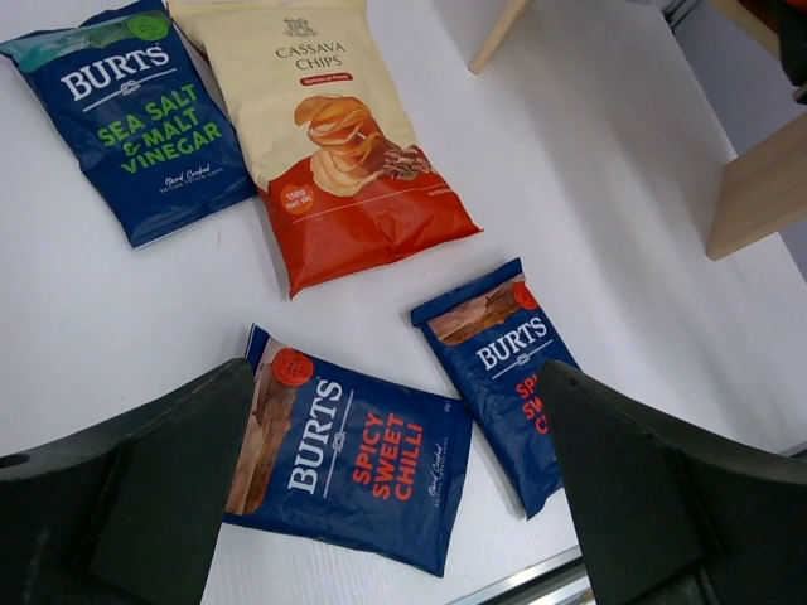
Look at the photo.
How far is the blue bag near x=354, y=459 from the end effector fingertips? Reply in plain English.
The blue bag near x=354, y=459 lies roughly 0.225m from the fingertips.
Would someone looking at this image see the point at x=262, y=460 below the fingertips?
Yes.
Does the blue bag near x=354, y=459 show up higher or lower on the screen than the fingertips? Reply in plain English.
In the photo, the blue bag near x=354, y=459 appears lower than the fingertips.
